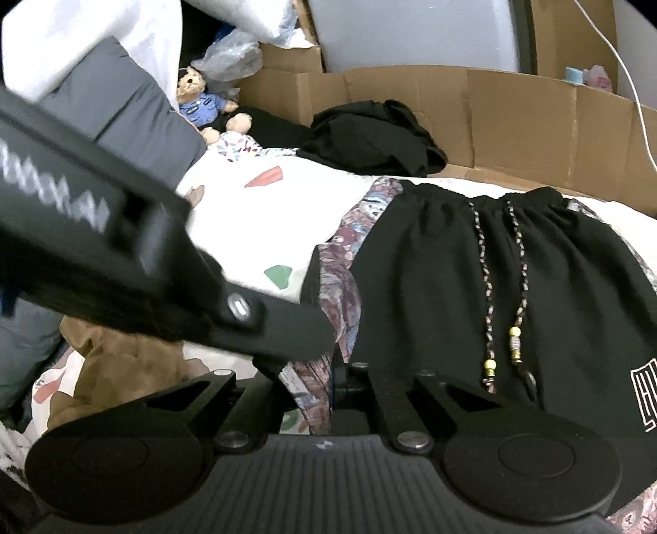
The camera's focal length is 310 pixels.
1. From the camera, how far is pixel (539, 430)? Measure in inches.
2.0 in
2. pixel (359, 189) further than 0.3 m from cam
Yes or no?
Yes
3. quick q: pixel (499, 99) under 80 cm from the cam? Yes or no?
Yes
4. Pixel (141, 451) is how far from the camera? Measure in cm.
4.6 cm
